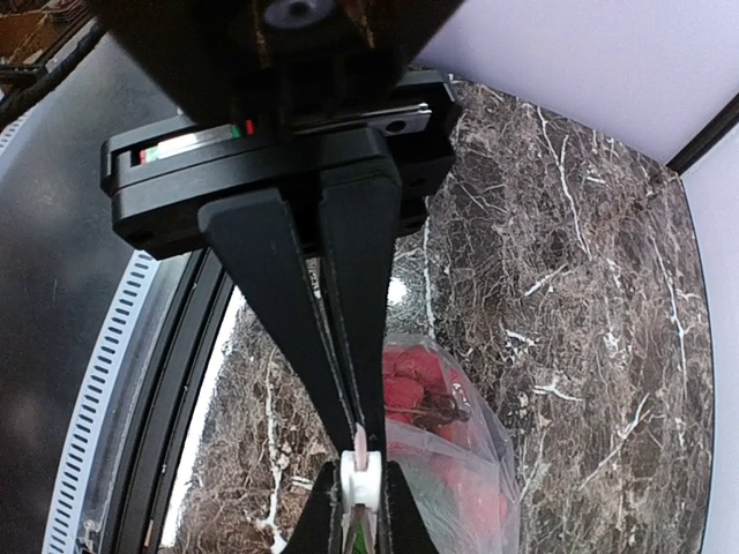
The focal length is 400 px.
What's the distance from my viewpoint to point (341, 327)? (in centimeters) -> 9.3
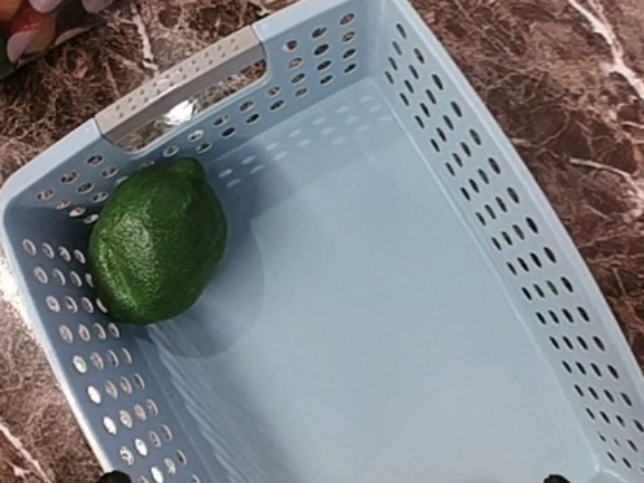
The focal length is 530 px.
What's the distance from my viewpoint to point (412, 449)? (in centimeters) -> 26.4
